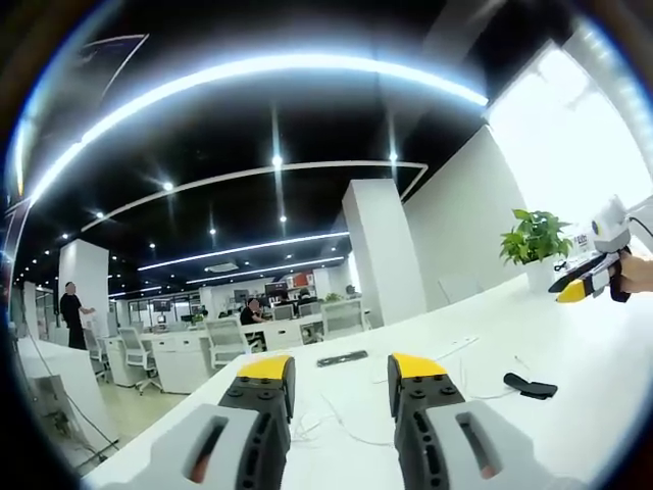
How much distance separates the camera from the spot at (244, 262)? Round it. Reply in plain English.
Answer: The spot at (244, 262) is at a depth of 5.0 m.
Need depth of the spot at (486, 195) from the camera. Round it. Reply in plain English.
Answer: The distance from the camera to the spot at (486, 195) comes out to 2.2 m.
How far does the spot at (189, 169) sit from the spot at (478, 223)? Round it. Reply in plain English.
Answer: The spot at (189, 169) lies at a distance from the spot at (478, 223) of about 4.0 m.
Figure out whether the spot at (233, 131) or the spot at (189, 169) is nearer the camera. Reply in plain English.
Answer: Between the spot at (233, 131) and the spot at (189, 169), the nearer to the camera turns out to be the spot at (233, 131).
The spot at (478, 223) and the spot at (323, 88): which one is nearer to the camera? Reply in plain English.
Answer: Between the spot at (478, 223) and the spot at (323, 88), the one closer to the camera is the spot at (323, 88).
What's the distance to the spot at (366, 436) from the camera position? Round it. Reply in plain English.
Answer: The spot at (366, 436) lies at roughly 0.2 m from the camera.
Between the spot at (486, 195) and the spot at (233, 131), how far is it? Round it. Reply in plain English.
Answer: The real-world distance between the spot at (233, 131) and the spot at (486, 195) is approximately 3.2 m.
